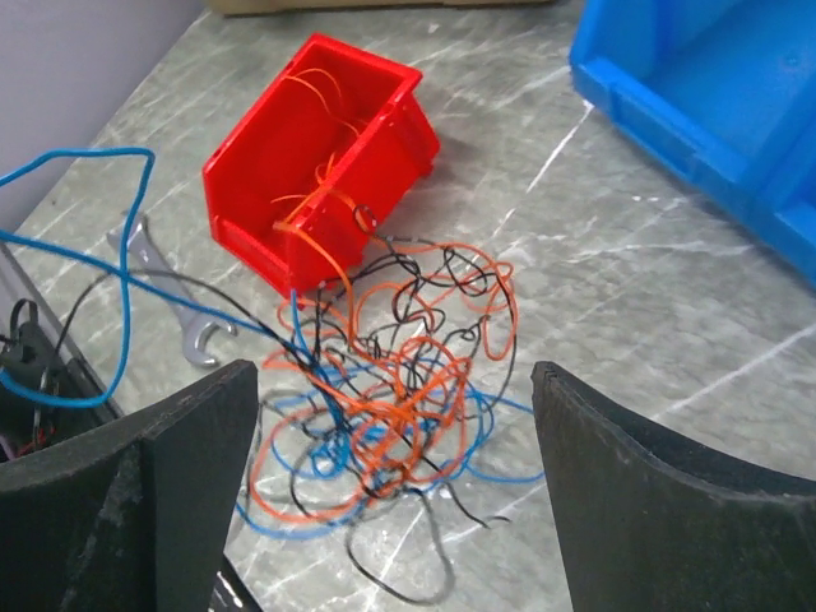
Please report the left/right offset of the smooth blue plastic bin at [775, 94] from the gripper.
Answer:
238mm to the right.
Relative to where the hand is now, is the wrench left or right?
Answer:
Left.
How far is it from the fingertips to the red plastic bin at [329, 147]?
Answer:
Approximately 375mm.
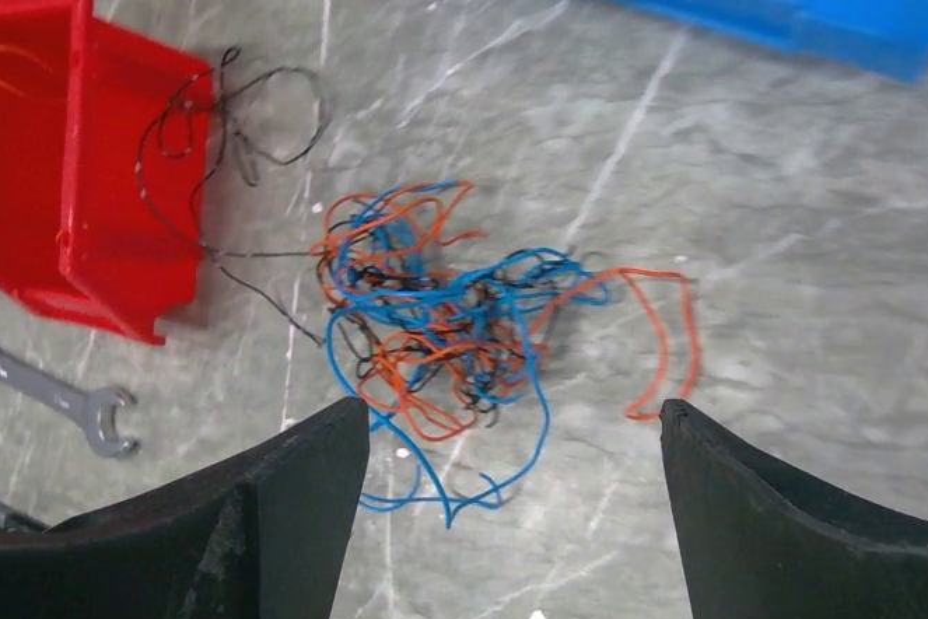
Please report the left/right offset of the wrench from the gripper.
Answer:
304mm to the left.
Relative to where the hand is now, is the red plastic bin at [88, 73] left or right?
Answer:
Left.
How far is it from the fingertips to the smooth blue plastic bin at [879, 35]?
Answer:
Approximately 155mm.
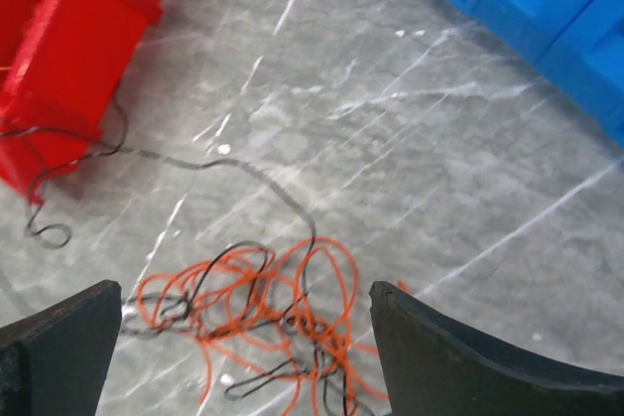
Please report the left/right offset of the two-compartment blue bin at [594, 44] from the gripper.
Answer:
136mm to the right.
Relative to where the hand is now, is the red plastic bin at [55, 45] left or right?
Answer:
Left.
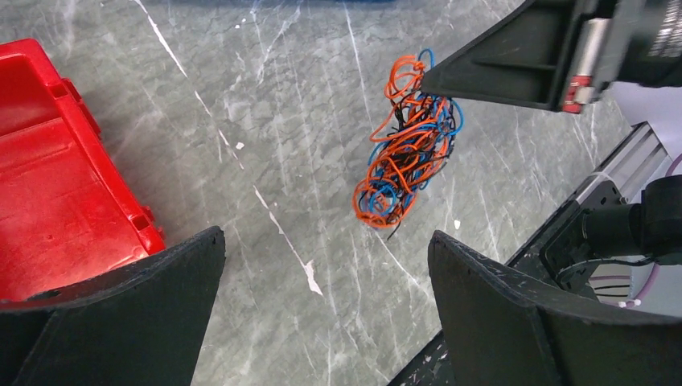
Please report the left/right offset of the red plastic bin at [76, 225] from the gripper.
Answer:
185mm to the left.
